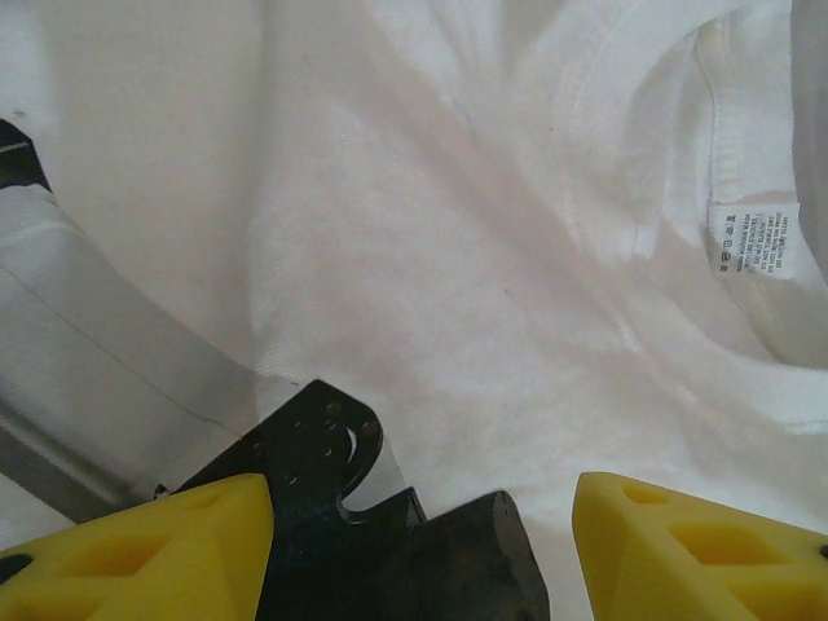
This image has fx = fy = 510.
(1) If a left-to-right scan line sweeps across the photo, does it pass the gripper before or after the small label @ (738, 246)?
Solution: before
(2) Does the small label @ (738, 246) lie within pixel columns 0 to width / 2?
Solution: no
